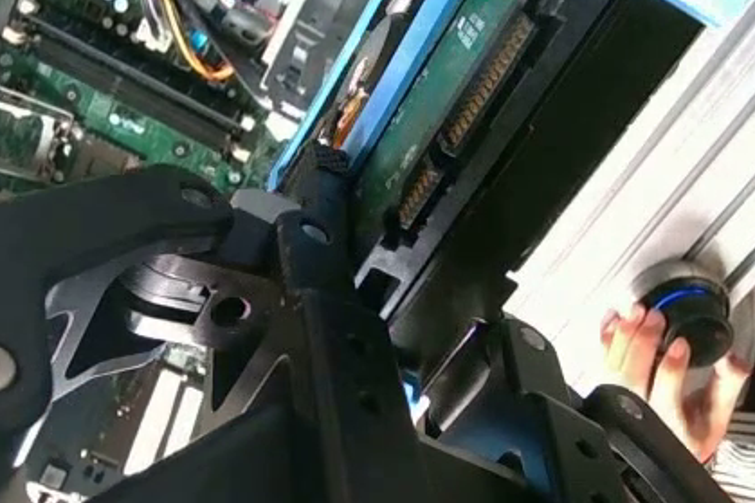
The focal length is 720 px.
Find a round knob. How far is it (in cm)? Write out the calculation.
Location: (691, 298)
Edge pixels: (663, 264), (718, 359)
Size in the image = √((718 − 663)² + (359 − 264)²) = 110 px
True size ≈ 7.4 cm
Distance = focal length × true size / size in the image = 720 × 7.4 / 110 = 48.4 cm
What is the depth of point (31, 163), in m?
0.462
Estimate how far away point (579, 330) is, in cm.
54.2
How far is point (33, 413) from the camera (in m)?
0.067
